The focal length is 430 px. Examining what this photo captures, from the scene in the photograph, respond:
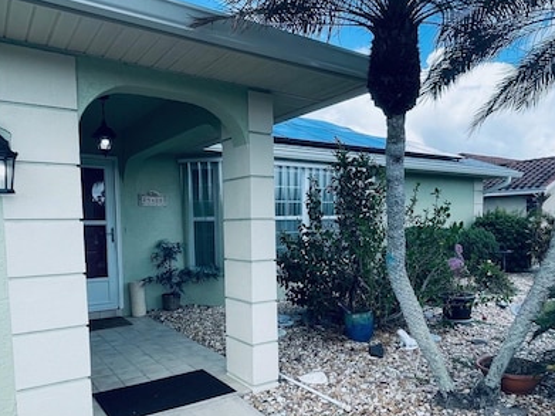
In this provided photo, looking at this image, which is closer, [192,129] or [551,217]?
[192,129]

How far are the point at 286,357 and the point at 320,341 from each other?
75 cm

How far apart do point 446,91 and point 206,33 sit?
2.88m

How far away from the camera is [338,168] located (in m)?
5.85

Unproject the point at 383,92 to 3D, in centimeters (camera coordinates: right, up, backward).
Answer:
(86, 91, -356)

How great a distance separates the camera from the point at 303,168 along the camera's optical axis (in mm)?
8273

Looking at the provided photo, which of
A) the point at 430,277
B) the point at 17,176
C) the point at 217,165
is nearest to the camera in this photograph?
the point at 17,176

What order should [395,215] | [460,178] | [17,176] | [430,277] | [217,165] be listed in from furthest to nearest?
1. [460,178]
2. [217,165]
3. [430,277]
4. [395,215]
5. [17,176]

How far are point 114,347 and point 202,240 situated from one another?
275 centimetres

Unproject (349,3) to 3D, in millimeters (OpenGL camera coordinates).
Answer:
(585, 1622, -3648)

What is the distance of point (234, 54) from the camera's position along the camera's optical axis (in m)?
3.41

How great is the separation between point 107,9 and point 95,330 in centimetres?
499

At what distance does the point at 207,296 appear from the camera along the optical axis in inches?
309

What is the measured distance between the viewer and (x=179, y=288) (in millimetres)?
7661

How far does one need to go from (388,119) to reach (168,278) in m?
5.26

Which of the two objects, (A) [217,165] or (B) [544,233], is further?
(B) [544,233]

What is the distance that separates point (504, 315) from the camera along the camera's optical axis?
23.0 feet

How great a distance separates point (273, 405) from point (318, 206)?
2.92m

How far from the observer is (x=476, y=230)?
34.5 ft

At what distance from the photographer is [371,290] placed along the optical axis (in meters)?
5.63

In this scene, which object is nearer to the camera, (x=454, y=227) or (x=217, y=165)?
(x=454, y=227)

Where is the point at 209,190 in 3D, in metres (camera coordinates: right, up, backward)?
(-1.20, 0.27, -7.75)

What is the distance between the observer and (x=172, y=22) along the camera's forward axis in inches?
118
